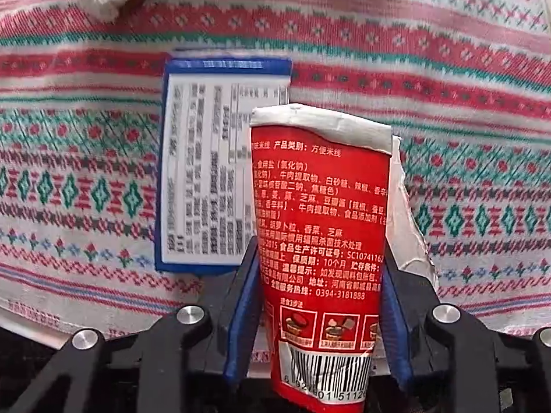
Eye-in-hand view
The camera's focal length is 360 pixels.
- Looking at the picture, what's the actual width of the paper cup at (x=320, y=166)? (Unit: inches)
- The paper cup at (x=320, y=166): about 1.3 in.
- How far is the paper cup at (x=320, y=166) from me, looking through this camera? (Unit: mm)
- 92 mm.
